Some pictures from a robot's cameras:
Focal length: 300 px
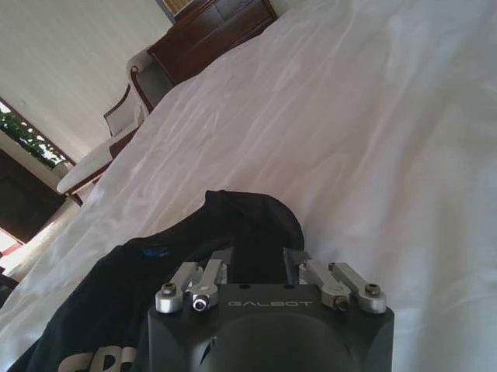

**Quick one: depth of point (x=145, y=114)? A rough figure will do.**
Around 2875 millimetres.

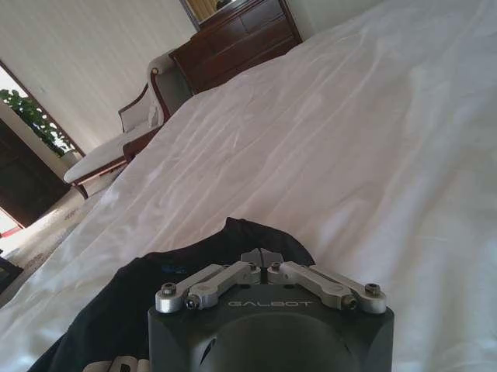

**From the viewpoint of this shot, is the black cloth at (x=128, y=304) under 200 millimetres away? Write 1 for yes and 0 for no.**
0

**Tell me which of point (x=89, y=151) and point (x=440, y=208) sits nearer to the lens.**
It looks like point (x=440, y=208) is nearer.

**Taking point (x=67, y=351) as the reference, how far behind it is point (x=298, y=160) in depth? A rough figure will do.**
202 millimetres, approximately.

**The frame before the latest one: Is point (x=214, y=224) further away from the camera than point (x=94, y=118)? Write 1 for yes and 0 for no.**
0

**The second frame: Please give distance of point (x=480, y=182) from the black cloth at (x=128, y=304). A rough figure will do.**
About 402 millimetres apart.

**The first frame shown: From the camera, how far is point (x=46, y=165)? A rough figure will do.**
Looks like 4784 millimetres.

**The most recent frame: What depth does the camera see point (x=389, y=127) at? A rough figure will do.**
453 millimetres.

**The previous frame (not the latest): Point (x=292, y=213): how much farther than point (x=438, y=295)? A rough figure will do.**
The gap is 112 millimetres.

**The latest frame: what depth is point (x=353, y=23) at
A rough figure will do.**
1132 millimetres from the camera.

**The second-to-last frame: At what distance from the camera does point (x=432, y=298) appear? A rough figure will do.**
Roughly 187 millimetres from the viewpoint.

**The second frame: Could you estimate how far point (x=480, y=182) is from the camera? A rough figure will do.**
I'd say 298 millimetres.

